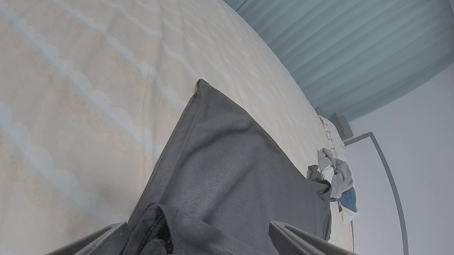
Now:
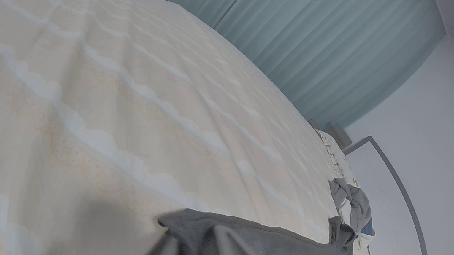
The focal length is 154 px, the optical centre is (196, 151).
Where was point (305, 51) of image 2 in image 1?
[318, 41]
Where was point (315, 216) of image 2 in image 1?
[295, 154]
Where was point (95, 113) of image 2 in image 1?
[175, 48]
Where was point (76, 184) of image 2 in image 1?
[172, 68]
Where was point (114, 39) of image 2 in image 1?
[173, 15]
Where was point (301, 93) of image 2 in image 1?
[311, 81]
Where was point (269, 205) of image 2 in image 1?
[255, 117]
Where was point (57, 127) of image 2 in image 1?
[161, 48]
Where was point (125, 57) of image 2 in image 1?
[181, 27]
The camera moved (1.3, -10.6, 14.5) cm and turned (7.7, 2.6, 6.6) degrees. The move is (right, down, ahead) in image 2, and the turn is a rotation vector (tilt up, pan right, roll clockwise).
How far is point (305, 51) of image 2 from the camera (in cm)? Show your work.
In image 1: (318, 41)
Lens distortion: too large to triangulate
Depth by eye ~ 100.7 cm
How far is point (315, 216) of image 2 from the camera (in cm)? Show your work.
In image 1: (295, 154)
Lens distortion: too large to triangulate
Depth by eye ~ 24.9 cm
